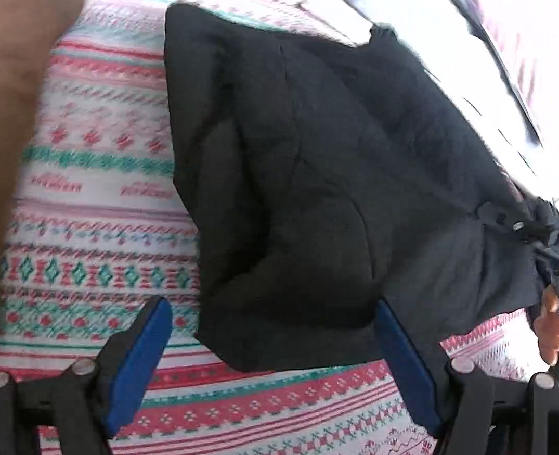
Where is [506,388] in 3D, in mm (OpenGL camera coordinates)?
(63, -45, -64)

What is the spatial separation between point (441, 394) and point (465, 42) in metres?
0.742

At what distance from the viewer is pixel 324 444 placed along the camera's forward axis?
181mm

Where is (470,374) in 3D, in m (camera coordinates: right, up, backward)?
(0.051, -0.039, -0.068)

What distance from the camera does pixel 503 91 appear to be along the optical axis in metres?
0.561

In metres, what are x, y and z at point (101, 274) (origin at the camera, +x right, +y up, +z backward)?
(-0.104, -0.027, -0.166)

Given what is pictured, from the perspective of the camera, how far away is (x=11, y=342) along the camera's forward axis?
0.397 ft

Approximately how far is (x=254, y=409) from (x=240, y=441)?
2.3 centimetres

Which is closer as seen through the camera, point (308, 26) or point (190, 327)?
point (190, 327)

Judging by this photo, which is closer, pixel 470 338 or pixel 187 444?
pixel 187 444

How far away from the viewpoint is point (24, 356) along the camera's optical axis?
122 millimetres

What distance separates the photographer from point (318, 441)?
18.1 cm

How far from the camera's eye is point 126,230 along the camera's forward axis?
18.6 centimetres

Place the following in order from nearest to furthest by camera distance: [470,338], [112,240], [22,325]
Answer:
[22,325], [112,240], [470,338]

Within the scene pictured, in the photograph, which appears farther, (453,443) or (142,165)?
(142,165)

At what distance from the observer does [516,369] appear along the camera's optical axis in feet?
1.056

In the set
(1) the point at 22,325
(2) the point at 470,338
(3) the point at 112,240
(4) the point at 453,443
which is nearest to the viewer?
(4) the point at 453,443

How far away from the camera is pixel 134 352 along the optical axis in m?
0.080

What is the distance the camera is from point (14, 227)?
14.5cm

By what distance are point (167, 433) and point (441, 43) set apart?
0.760 metres

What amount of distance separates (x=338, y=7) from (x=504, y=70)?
0.396m

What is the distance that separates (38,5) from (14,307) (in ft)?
0.805

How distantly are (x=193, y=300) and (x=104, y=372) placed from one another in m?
0.123
